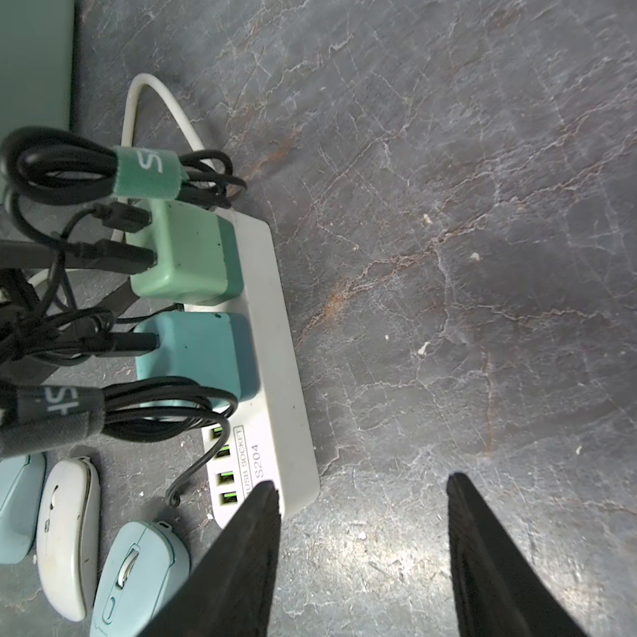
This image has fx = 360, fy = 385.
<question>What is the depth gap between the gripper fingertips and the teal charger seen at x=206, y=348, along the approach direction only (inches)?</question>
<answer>That'd be 2.7 inches.</answer>
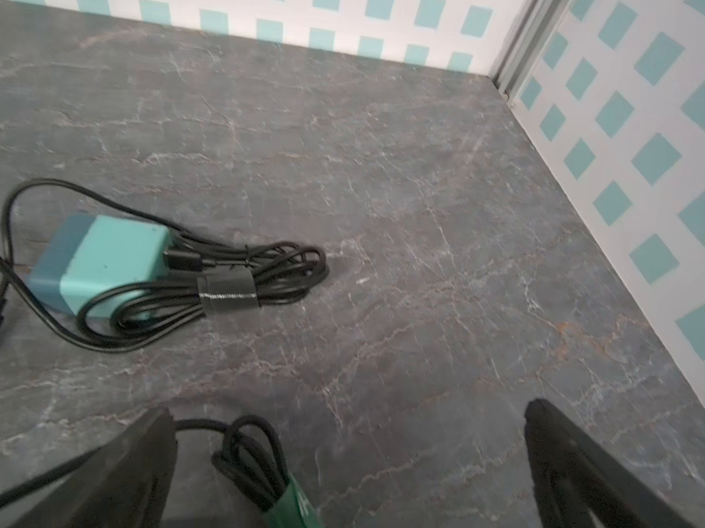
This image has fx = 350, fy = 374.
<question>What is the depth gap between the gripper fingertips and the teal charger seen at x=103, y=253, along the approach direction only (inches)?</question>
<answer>That'd be 3.1 inches.</answer>
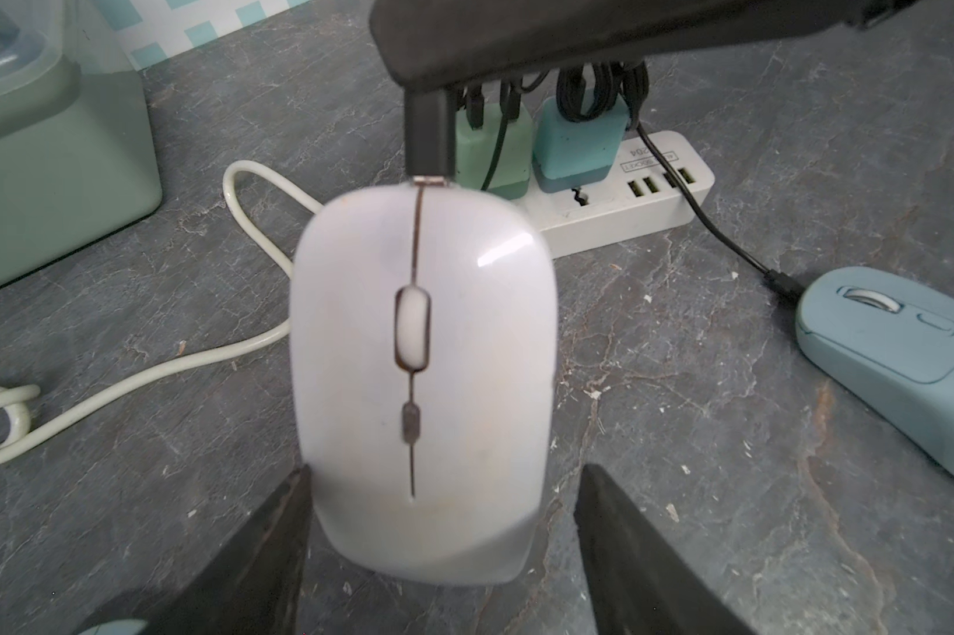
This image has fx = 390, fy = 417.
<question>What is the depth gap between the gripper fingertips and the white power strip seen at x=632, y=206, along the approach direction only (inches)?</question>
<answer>That'd be 5.9 inches.</answer>
